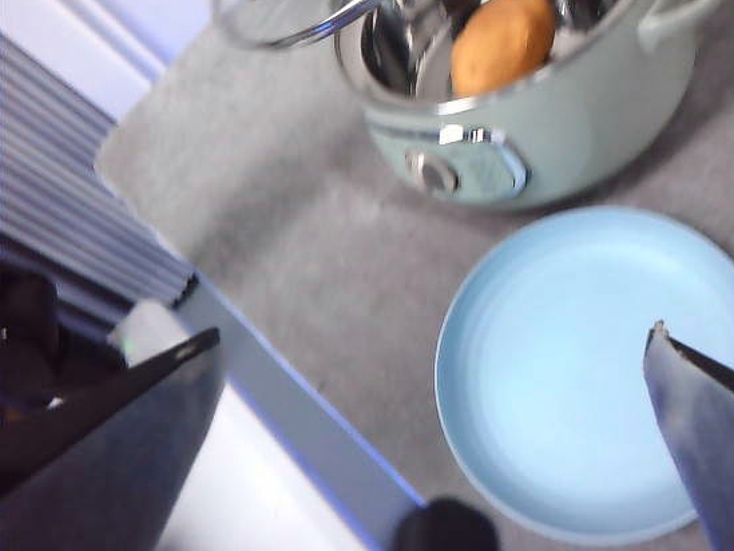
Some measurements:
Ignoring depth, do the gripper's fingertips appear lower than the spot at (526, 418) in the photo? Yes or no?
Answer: No
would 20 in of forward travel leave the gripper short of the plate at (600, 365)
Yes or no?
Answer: No
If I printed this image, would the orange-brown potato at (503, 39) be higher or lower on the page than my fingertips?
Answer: Higher
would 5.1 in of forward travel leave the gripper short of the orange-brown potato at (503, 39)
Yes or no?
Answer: Yes
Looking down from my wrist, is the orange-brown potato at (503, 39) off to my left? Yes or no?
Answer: No
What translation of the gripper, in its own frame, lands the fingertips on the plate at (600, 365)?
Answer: Right: 4.0 in, then down: 5.7 in, then forward: 8.1 in
